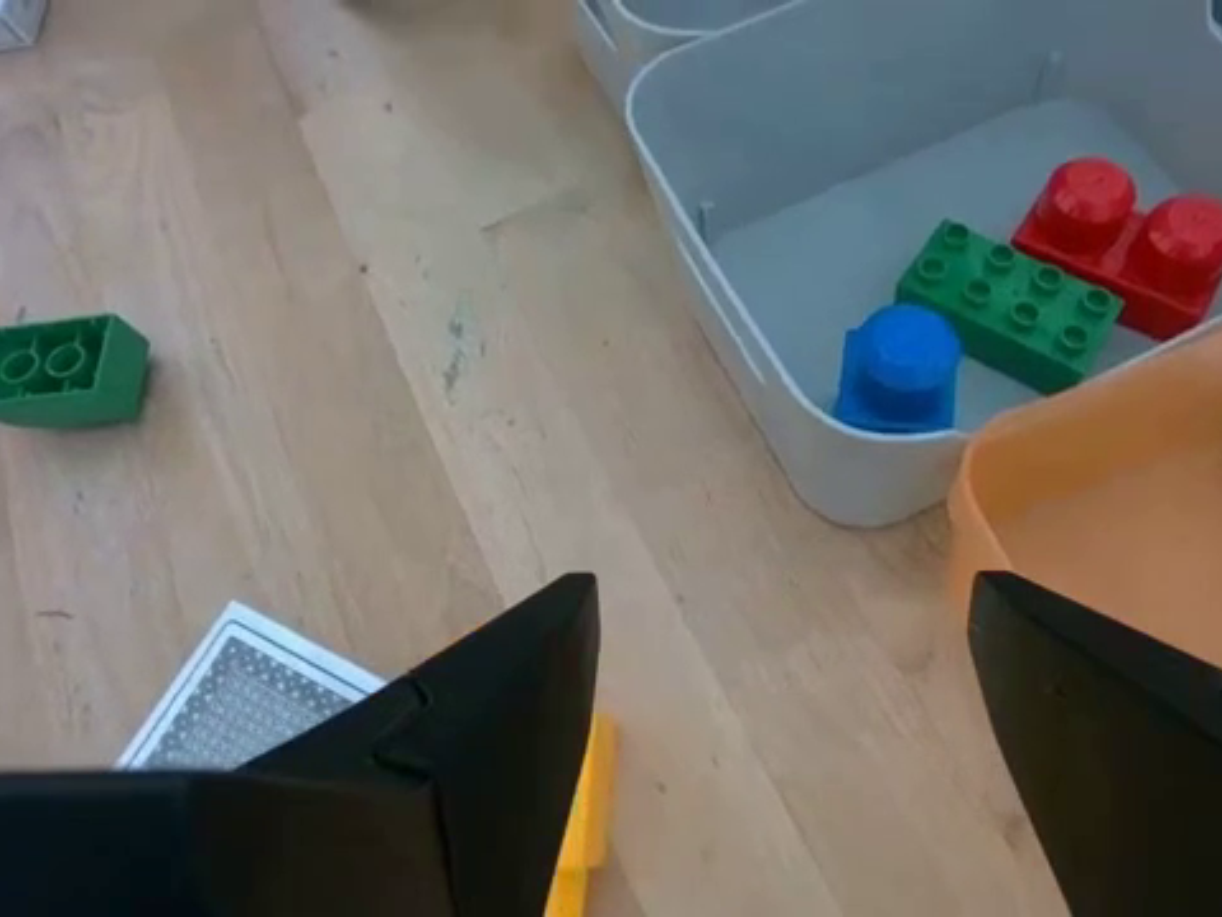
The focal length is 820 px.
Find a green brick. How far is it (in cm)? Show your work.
Pixel: (1014, 301)
Edges: (912, 261), (1099, 355)
Apparent size = √((1099 - 912)² + (355 - 261)²) = 209 px
True size ≈ 6.4 cm
Depth = focal length × true size / apparent size = 820 × 6.4 / 209 = 25.1 cm
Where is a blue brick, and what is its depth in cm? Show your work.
Pixel: (907, 370)
Edges: (841, 362), (957, 375)
Apparent size = √((957 - 841)² + (375 - 362)²) = 117 px
True size ≈ 3.0 cm
Depth = focal length × true size / apparent size = 820 × 3.0 / 117 = 21.0 cm
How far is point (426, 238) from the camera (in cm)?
31.5
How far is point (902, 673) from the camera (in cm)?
23.5
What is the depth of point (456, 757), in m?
0.061
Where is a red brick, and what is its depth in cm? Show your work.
Pixel: (1136, 230)
Edges: (1040, 197), (1218, 286)
Apparent size = √((1218 - 1040)² + (286 - 197)²) = 199 px
True size ≈ 6.0 cm
Depth = focal length × true size / apparent size = 820 × 6.0 / 199 = 24.7 cm
